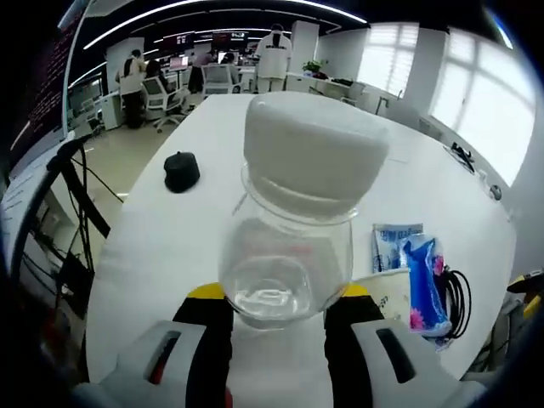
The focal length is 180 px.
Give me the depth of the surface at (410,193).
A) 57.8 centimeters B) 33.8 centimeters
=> B
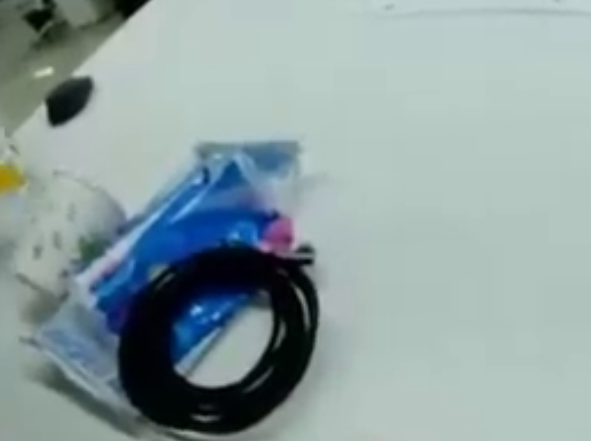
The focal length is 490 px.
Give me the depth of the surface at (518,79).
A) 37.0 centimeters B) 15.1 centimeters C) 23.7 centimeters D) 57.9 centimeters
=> A
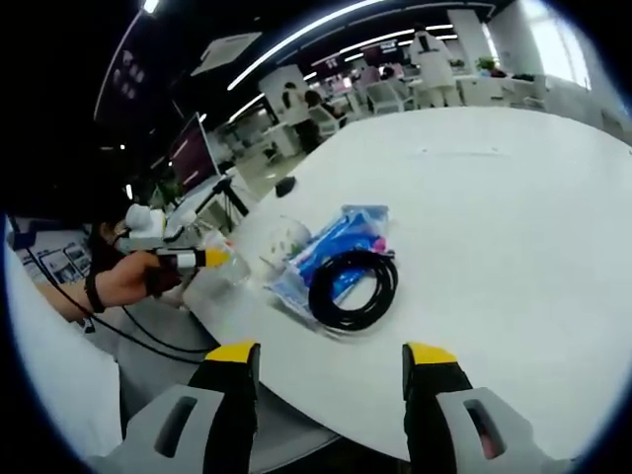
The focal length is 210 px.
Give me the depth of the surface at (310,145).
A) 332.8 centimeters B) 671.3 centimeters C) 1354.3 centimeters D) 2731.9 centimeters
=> A
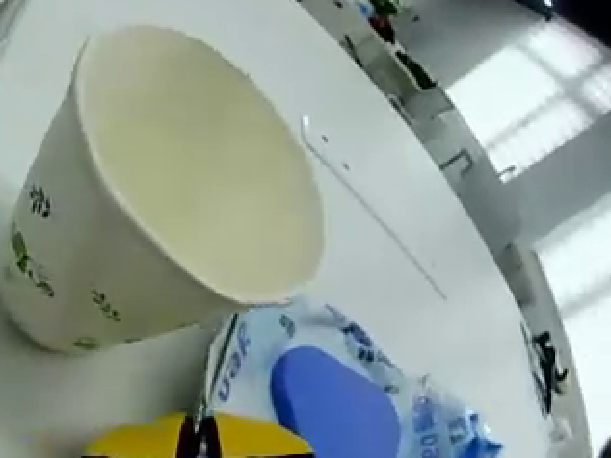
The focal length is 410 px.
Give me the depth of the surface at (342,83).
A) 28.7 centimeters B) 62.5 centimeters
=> B
